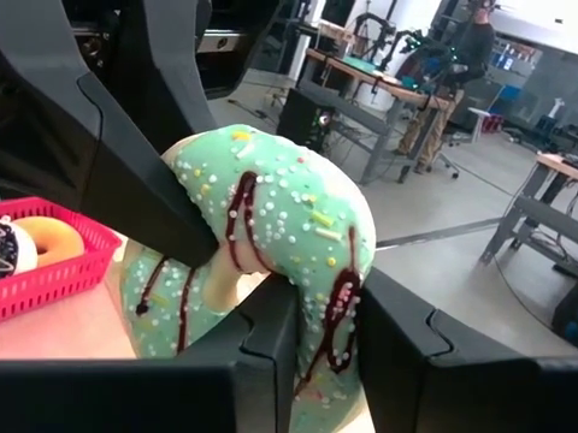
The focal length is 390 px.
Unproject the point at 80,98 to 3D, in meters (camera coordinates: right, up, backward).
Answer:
(-0.047, 0.027, -0.089)

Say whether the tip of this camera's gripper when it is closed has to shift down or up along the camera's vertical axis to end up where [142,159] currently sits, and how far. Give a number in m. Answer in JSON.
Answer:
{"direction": "up", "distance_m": 0.031}

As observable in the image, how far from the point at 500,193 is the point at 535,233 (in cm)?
162.4

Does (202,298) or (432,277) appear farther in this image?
(432,277)

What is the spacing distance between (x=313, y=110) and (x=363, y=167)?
0.694 metres

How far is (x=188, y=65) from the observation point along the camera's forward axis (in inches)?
4.57

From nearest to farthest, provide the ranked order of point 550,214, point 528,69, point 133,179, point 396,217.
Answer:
point 133,179
point 550,214
point 396,217
point 528,69

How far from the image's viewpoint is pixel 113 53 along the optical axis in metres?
0.122

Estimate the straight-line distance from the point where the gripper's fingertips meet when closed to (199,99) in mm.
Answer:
64

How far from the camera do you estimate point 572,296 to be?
2294 millimetres

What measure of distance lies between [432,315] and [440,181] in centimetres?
445.2

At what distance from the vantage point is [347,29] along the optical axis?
3655 millimetres

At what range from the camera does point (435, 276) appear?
2.453 meters

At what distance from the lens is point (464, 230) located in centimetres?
323.1

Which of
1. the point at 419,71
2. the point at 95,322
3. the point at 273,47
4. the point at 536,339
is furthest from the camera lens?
the point at 273,47

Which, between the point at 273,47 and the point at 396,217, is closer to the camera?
the point at 396,217

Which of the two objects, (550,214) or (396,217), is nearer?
(550,214)

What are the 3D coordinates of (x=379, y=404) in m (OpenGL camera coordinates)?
(0.019, -0.039, -0.081)

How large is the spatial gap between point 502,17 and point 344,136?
2931mm

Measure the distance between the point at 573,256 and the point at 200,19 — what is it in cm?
352.1

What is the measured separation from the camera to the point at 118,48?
0.119 metres

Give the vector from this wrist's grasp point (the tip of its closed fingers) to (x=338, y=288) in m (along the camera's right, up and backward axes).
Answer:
(-0.001, 0.002, 0.023)

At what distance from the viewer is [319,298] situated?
87mm

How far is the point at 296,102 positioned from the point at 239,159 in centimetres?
363.7

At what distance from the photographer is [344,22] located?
405.7 centimetres

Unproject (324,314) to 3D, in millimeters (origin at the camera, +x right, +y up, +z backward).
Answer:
(8, -22, -87)

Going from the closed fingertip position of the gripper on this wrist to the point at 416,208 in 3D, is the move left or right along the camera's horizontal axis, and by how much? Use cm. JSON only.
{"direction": "right", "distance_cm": 106.6}
